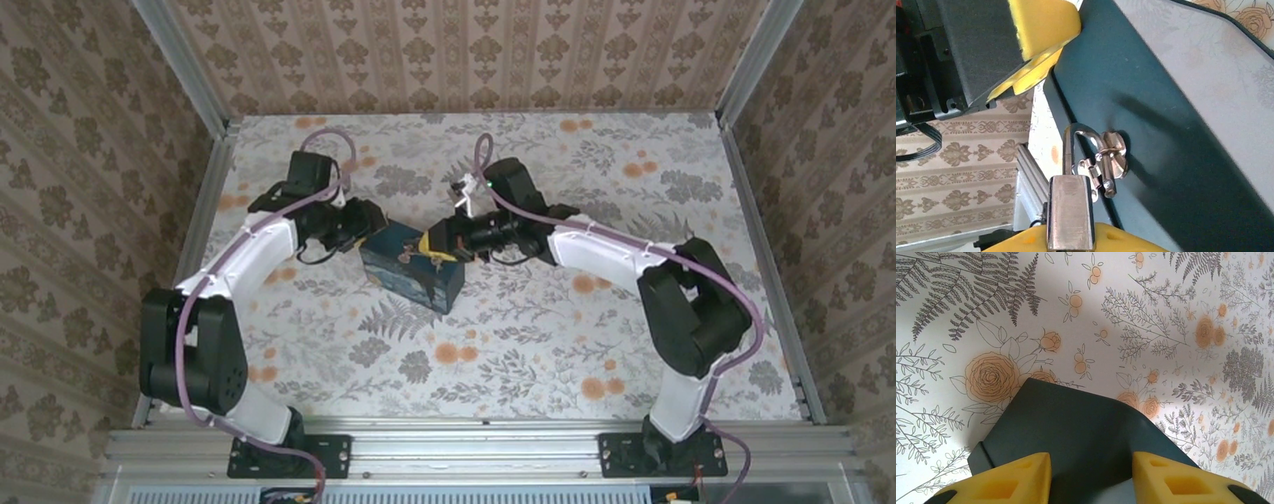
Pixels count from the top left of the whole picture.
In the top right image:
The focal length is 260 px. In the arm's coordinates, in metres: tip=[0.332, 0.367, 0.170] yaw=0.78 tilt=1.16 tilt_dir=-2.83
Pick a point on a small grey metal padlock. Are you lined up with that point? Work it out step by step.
Small grey metal padlock: pixel (1069, 209)
Spot straight below the gripper: (1132, 224)
Gap right in the image: about 0.012 m (as if seen from straight overhead; perspective puts the point's pixel left of the landing spot)
Gap up in the image: about 0.015 m
Image right, in the arm's axes = (cos(yaw), sin(yaw)) = (cos(0.78), sin(0.78)) = (0.711, 0.703)
Image up, in the arm's axes = (-sin(yaw), cos(yaw)) = (-0.703, 0.711)
Move = gap right * image right + gap up * image up = 0.012 * (0.711, 0.703) + 0.015 * (-0.703, 0.711) = (-0.002, 0.019) m
Target = tip + move = (0.332, 0.367) + (-0.002, 0.019) = (0.330, 0.386) m
Length of the move = sqrt((-0.002)^2 + 0.019^2) = 0.019 m
Lined up (within 0.02 m)? 0.019 < 0.02, so yes
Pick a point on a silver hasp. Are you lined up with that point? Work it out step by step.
Silver hasp: pixel (1118, 165)
Spot straight below the gripper: (1132, 224)
Gap right in the image: about -0.004 m
Gap up in the image: about 0.025 m
Image right, in the arm's axes = (cos(yaw), sin(yaw)) = (cos(0.78), sin(0.78)) = (0.711, 0.703)
Image up, in the arm's axes = (-sin(yaw), cos(yaw)) = (-0.703, 0.711)
Move = gap right * image right + gap up * image up = -0.004 * (0.711, 0.703) + 0.025 * (-0.703, 0.711) = (-0.020, 0.015) m
Target = tip + move = (0.332, 0.367) + (-0.020, 0.015) = (0.312, 0.382) m
Length of the move = sqrt((-0.020)^2 + 0.015^2) = 0.025 m
Lined up (within 0.02 m)? 0.025 >= 0.02, so no
